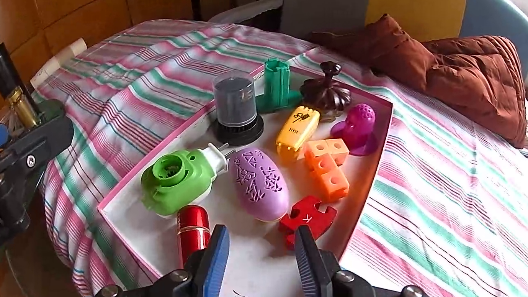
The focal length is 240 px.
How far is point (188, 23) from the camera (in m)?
0.59
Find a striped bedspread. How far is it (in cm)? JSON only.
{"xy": [458, 207], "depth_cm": 20.2}
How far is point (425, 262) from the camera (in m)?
0.17
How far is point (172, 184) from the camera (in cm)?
17.9
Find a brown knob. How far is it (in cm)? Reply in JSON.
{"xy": [326, 92], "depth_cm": 25.7}
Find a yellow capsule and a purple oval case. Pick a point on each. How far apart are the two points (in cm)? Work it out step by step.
Yellow capsule: pixel (297, 129), depth ≈ 22.5 cm
Purple oval case: pixel (259, 184), depth ≈ 18.7 cm
Difference in the image plane ≈ 6.3 cm
Depth difference = 22.5 − 18.7 = 3.8 cm
Total distance = √(difference in the image plane² + depth difference²) = √(6.3² + 3.8²) = 7.4 cm
